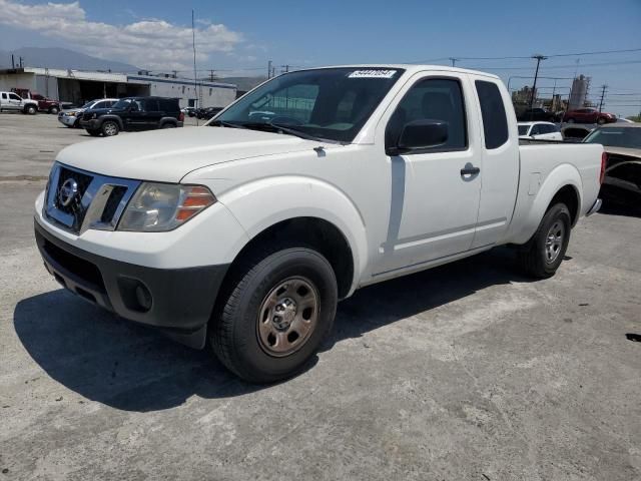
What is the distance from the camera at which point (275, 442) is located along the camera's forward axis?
2.59 meters

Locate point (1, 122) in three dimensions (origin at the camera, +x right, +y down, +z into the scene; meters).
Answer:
(-19.02, -7.02, 31.34)

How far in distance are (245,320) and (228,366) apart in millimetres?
329

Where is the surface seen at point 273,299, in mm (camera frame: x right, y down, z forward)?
(-263, 331, 2969)

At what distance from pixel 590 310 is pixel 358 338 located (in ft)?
7.62

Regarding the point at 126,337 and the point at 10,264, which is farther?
the point at 10,264

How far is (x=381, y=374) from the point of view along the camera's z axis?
3.31m

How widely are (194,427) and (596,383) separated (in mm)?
2512

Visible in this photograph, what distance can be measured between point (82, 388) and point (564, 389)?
2880 mm

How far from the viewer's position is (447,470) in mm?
2465

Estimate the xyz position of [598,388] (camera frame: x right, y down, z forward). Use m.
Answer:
(1.75, 0.93, 3.31)

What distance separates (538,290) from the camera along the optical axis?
17.1 feet

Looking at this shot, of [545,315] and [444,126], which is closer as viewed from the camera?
[444,126]

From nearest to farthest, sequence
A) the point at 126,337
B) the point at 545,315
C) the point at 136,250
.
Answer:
the point at 136,250 → the point at 126,337 → the point at 545,315

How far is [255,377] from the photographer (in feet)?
9.84

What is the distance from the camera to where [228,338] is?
2.78 metres

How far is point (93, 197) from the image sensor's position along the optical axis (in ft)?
8.96

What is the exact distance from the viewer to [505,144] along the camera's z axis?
439 cm

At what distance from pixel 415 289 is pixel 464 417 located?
218cm

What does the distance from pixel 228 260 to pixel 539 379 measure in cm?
215

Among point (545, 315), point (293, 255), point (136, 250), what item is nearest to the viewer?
point (136, 250)

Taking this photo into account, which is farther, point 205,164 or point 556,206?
point 556,206

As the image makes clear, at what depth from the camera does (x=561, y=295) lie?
16.7ft
